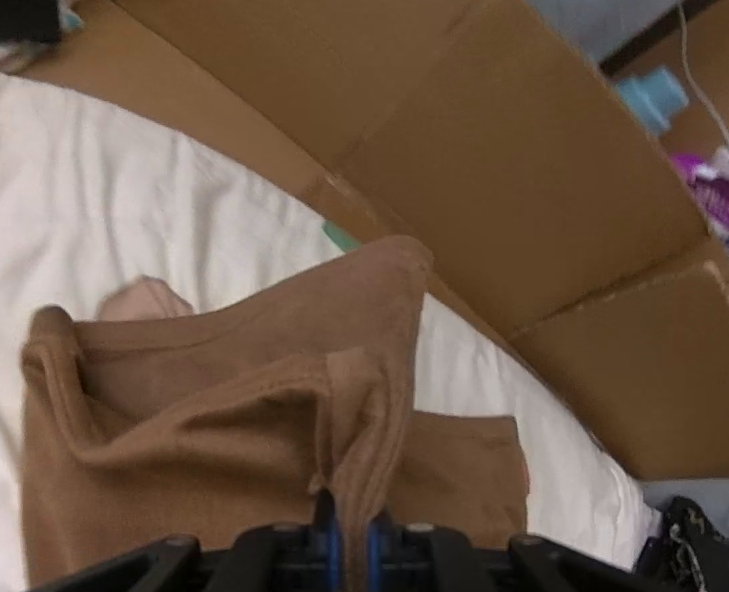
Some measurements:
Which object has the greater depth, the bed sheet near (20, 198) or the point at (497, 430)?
point at (497, 430)
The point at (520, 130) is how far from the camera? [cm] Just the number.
29.6
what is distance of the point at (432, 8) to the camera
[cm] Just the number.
27.4
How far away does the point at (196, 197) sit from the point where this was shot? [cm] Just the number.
31.3
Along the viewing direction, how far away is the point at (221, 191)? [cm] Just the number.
32.4
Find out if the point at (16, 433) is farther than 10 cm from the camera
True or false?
true
